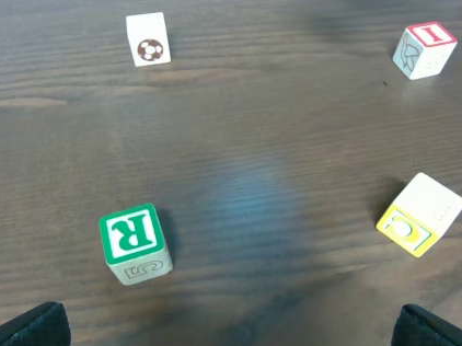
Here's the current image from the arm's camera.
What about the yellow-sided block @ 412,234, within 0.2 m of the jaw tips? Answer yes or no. yes
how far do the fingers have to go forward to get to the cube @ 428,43 about 22.5 cm
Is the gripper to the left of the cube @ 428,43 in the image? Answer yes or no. yes
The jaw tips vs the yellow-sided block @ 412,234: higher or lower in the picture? lower
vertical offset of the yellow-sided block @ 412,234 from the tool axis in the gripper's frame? down by 3.4 cm
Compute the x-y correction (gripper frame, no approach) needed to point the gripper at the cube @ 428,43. right by 15.4 cm / up by 6.0 cm
